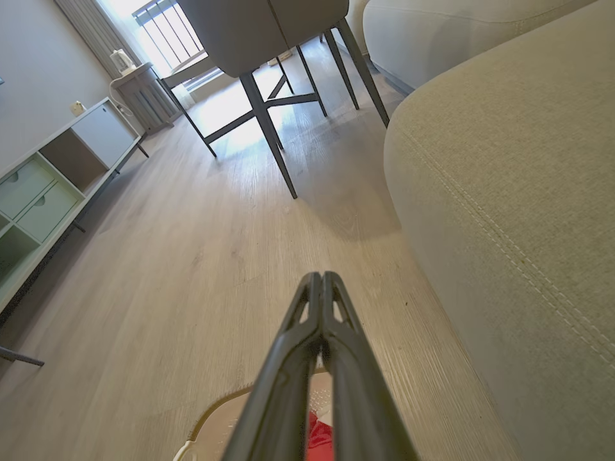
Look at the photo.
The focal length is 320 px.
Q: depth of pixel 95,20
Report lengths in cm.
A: ~286.9 centimetres
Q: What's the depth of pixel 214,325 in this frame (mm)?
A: ~824 millimetres
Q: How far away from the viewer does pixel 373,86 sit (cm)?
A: ~95.7 centimetres
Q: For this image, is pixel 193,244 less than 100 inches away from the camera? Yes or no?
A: Yes
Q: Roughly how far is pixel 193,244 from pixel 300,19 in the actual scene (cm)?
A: ~82.9 centimetres
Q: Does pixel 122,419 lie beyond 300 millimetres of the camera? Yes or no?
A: Yes
